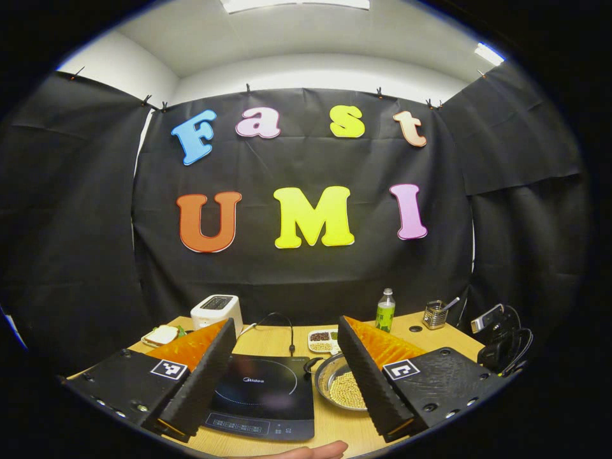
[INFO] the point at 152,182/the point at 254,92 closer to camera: the point at 152,182
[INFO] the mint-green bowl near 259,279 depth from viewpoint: mint-green bowl not found
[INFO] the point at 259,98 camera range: 87.8 cm
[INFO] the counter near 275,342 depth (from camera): 57.7 cm
